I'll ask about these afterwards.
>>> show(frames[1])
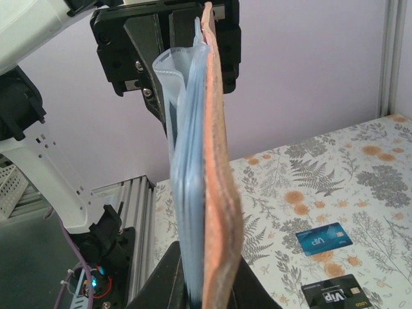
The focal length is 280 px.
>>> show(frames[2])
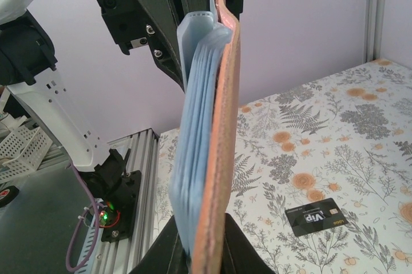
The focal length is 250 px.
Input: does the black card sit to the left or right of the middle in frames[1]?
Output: Right.
